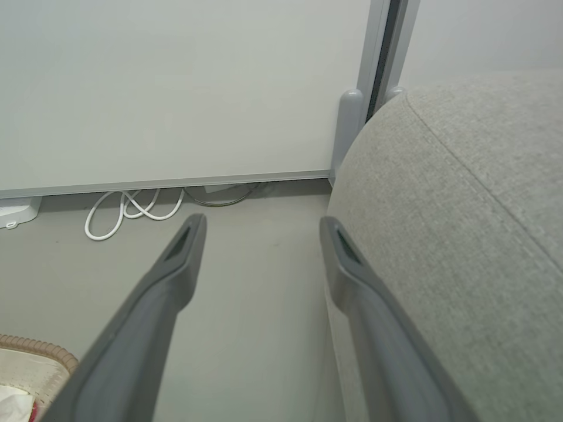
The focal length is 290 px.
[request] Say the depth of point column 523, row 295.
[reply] Around 10.6 centimetres
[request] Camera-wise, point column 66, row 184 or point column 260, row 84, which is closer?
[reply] Point column 260, row 84
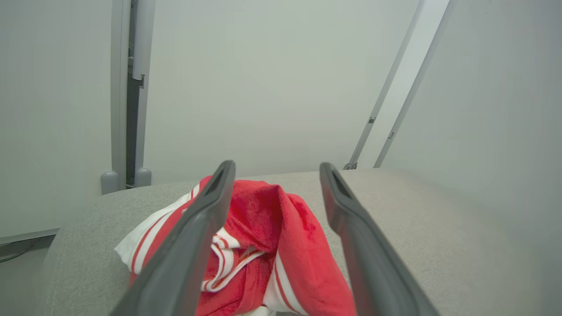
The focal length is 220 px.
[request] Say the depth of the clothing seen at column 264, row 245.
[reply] Around 20.3 centimetres
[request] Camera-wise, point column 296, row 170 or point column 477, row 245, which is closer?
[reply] Point column 477, row 245
